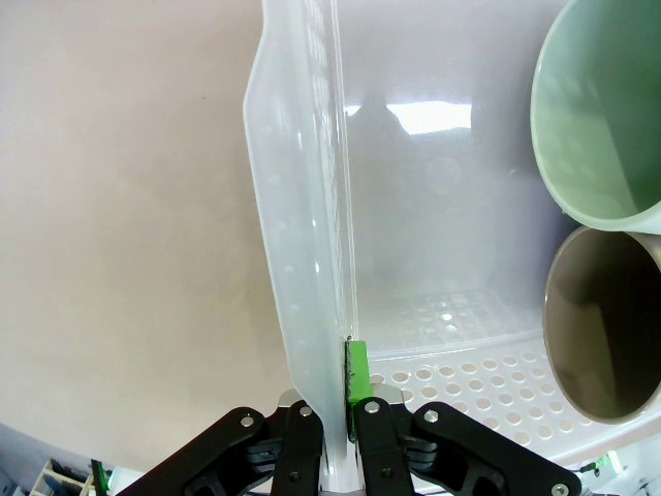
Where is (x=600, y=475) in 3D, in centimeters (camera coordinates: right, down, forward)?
(49.1, 40.4, 45.9)

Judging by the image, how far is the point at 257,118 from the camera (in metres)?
0.066

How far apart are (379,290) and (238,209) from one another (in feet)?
0.262

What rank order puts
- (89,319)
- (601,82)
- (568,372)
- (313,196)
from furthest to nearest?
(89,319)
(568,372)
(601,82)
(313,196)

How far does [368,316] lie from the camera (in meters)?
0.192

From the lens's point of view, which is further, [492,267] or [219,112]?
[492,267]

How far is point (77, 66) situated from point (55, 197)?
73mm

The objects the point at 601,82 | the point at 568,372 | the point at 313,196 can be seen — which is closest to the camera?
the point at 313,196

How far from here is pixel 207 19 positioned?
0.127m

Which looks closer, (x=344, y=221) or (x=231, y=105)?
(x=231, y=105)

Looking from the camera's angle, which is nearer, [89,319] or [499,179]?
[499,179]

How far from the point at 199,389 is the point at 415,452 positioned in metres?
0.174

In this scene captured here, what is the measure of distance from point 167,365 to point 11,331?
0.149 metres

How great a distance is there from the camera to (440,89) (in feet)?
0.457

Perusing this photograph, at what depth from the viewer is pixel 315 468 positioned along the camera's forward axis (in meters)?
0.078

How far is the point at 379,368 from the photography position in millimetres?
193

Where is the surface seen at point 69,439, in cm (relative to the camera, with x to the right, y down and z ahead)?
(-26.3, 18.8, 27.8)

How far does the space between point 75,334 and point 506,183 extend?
0.271 m

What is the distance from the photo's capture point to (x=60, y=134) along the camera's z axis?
148mm

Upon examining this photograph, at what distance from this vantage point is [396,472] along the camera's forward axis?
0.074m

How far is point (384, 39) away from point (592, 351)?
0.184 meters

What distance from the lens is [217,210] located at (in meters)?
0.167

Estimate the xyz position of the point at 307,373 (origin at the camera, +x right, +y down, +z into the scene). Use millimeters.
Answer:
(-6, 29, 88)
